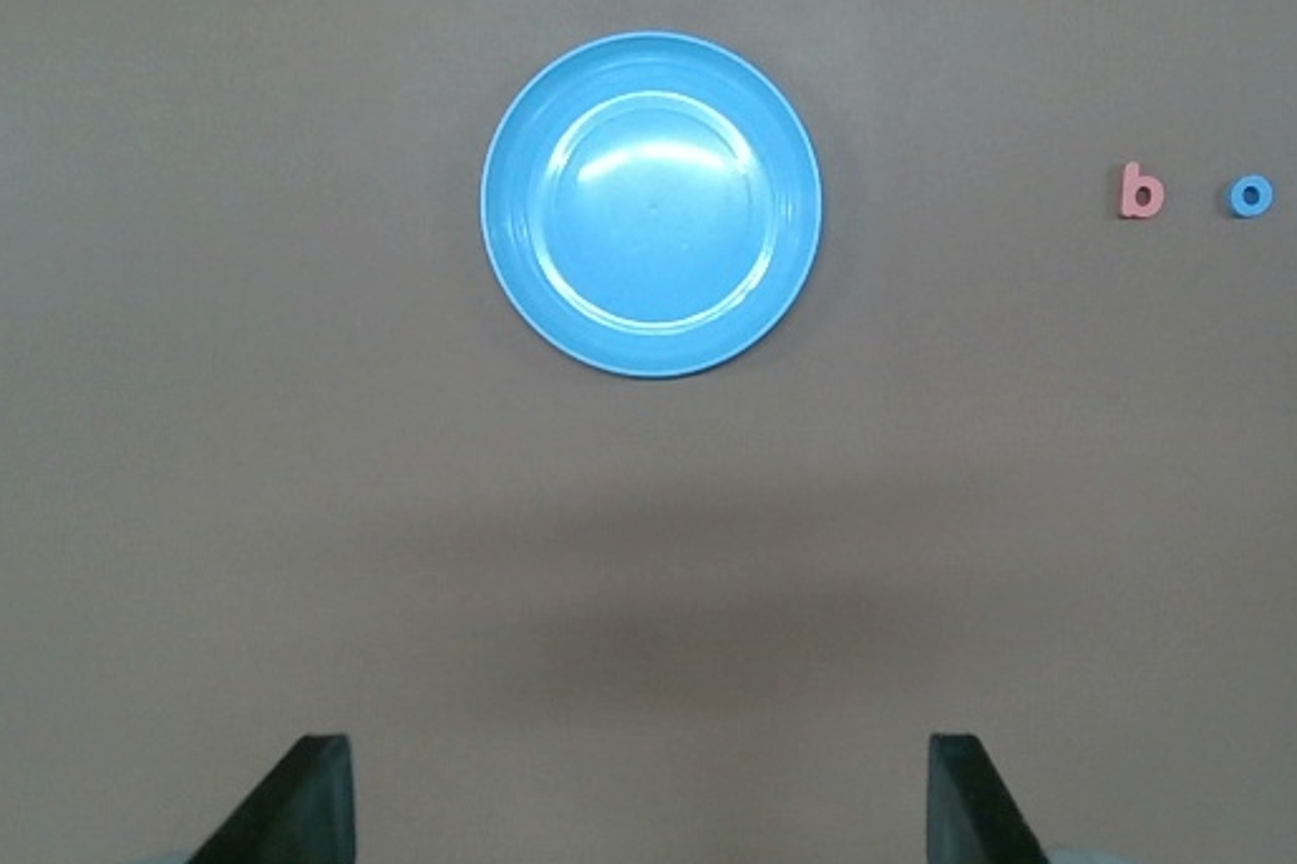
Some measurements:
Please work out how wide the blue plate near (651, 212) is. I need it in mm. roughly 197 millimeters
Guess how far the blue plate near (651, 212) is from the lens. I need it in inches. roughly 22.9 inches
